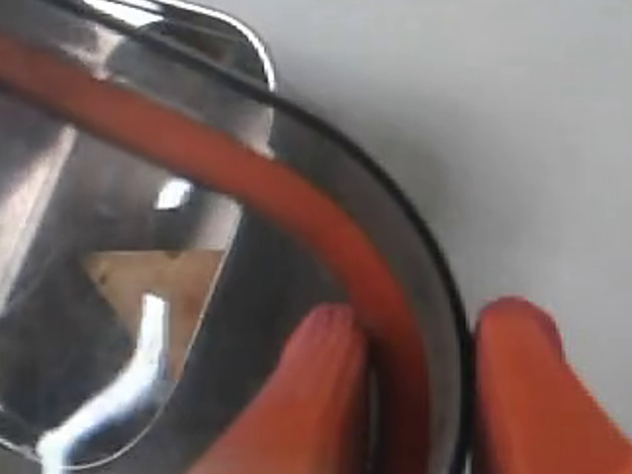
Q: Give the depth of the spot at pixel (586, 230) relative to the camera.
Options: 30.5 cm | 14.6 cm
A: 30.5 cm
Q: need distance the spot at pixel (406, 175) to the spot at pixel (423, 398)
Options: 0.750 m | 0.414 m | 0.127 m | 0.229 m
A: 0.229 m
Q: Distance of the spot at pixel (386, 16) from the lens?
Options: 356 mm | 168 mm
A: 356 mm
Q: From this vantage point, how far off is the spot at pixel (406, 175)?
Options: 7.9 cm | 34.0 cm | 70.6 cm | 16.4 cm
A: 34.0 cm
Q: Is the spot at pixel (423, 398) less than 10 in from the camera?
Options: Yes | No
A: Yes
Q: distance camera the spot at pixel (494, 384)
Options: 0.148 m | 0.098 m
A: 0.098 m
